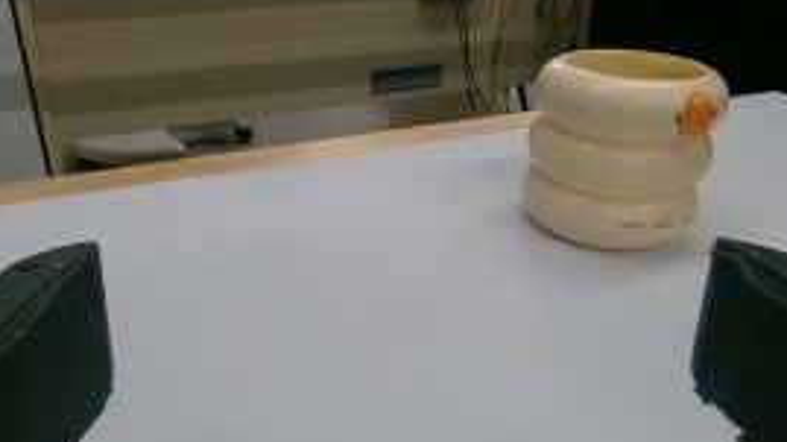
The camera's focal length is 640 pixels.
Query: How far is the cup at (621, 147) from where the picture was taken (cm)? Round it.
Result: 34 centimetres.
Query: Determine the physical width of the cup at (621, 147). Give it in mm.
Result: 99 millimetres.
